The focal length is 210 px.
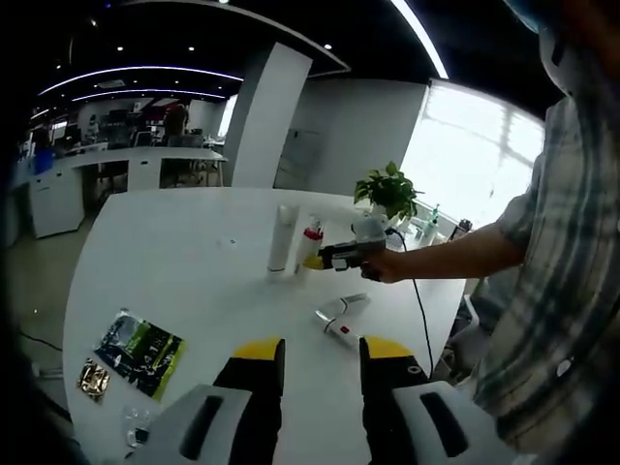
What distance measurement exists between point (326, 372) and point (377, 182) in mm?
1026

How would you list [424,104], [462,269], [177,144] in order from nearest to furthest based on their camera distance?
1. [462,269]
2. [424,104]
3. [177,144]

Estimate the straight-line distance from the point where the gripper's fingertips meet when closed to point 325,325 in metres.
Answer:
0.281

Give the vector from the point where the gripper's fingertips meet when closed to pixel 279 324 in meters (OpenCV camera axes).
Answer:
(-0.071, 0.094, 0.231)

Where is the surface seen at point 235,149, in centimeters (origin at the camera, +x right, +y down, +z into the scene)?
(-112.6, -129.6, 238.5)

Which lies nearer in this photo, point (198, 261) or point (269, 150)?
point (198, 261)

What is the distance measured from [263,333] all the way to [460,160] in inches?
103.27

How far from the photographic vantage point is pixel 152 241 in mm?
419

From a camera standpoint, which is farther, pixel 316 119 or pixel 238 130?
pixel 316 119

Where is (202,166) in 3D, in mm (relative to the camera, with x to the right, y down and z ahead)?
(-2123, -1451, 3100)

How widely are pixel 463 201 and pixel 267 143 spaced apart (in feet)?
8.738

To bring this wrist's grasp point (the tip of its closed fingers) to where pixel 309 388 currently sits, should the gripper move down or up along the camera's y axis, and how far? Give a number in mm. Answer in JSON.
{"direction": "down", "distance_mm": 164}

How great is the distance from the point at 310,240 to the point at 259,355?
1.177 ft

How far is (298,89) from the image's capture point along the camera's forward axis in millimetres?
2318

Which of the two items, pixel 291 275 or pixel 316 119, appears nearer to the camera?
pixel 291 275

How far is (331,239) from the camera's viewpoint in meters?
0.774

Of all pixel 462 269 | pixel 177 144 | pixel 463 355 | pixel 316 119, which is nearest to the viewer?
pixel 462 269

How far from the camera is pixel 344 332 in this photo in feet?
1.150

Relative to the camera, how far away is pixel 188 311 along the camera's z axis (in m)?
0.300

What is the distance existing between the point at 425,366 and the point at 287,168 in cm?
382.3

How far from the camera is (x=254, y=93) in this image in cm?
200.3

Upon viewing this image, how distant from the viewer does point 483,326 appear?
889 mm

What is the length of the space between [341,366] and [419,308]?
337 millimetres

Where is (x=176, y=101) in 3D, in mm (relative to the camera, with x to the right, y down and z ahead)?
(-3984, -4039, 3570)

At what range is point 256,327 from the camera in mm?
329

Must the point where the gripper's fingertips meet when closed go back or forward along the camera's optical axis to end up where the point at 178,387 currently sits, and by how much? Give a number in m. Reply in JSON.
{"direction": "forward", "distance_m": 0.053}

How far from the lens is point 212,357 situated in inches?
9.66
